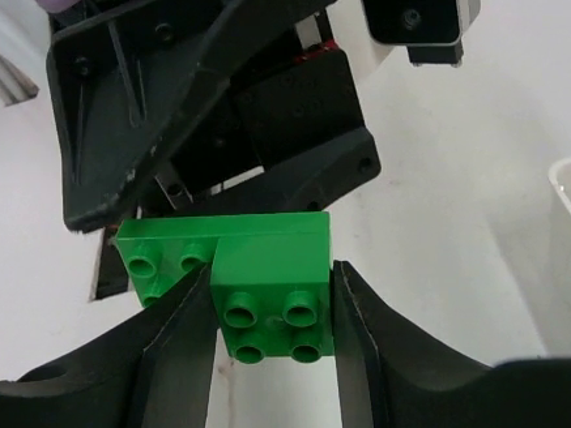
Is the camera closer to the green lego at (272, 308) than to the spot at (327, 73)? Return a boolean. true
Next: depth of the spot at (535, 106) minus depth of the spot at (429, 60). Answer in m. 0.246 metres
Farther one, the spot at (68, 238) or the spot at (275, 392)? the spot at (68, 238)
dist the spot at (535, 106) to the green lego at (272, 308)? Answer in m. 0.423 metres
